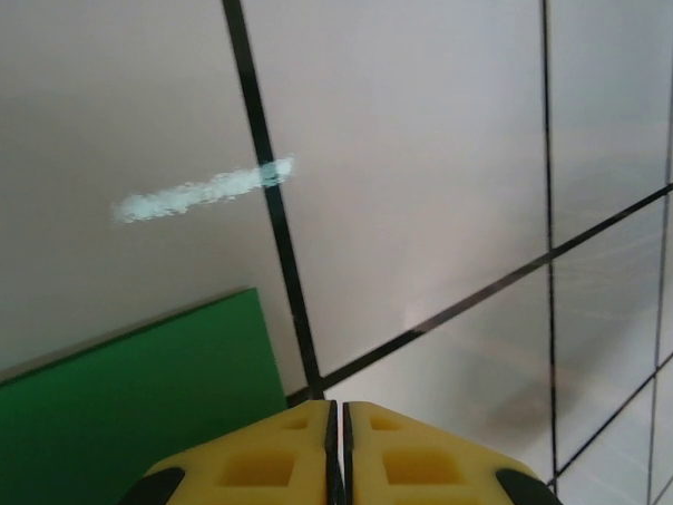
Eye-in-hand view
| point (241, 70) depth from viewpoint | 82mm |
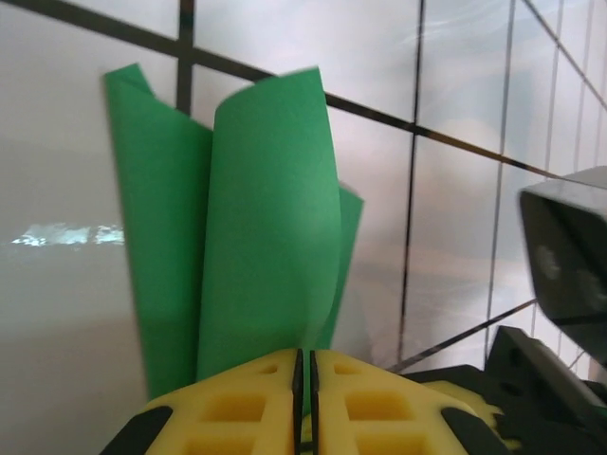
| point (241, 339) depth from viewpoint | 87mm |
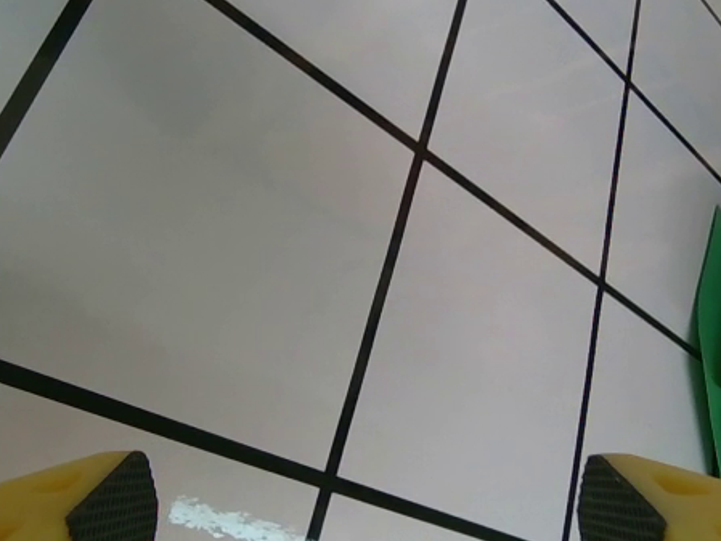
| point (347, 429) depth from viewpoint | 166mm |
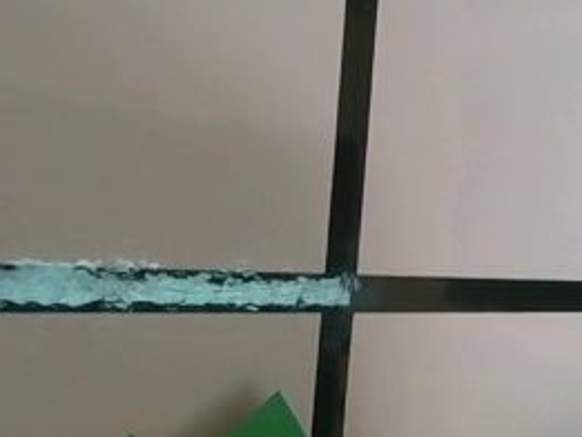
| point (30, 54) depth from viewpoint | 75mm |
